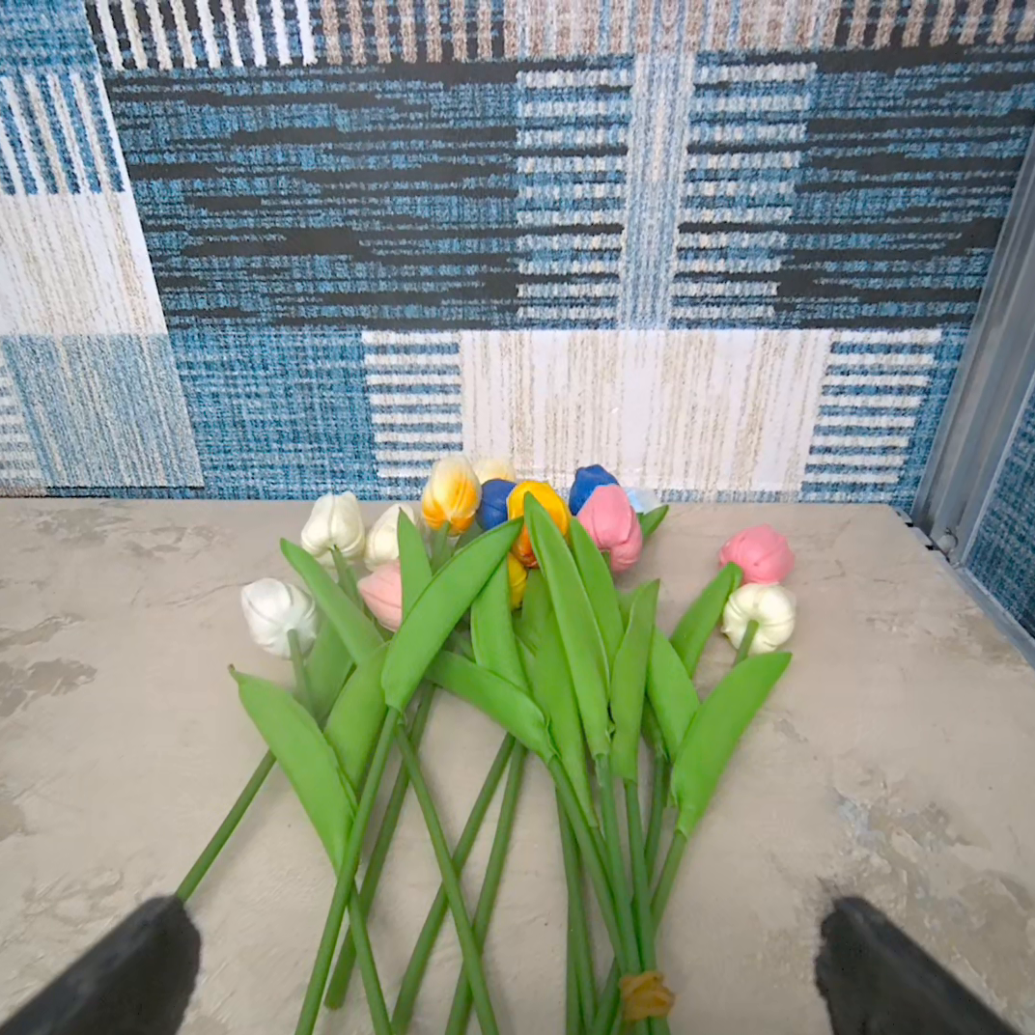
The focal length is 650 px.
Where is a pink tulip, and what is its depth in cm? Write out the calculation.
Pixel: (609, 517)
Edge pixels: (592, 492), (637, 558)
Apparent span = √((637 − 592)² + (558 − 492)²) = 80 px
True span ≈ 4.0 cm
Depth = focal length × true span ÷ apparent span = 650 × 4.0 ÷ 80 = 32.5 cm
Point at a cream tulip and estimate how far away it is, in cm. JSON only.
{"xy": [764, 605], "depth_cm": 31.9}
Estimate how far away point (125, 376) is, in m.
0.49
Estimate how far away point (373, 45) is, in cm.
38.1
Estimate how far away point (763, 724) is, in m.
0.30
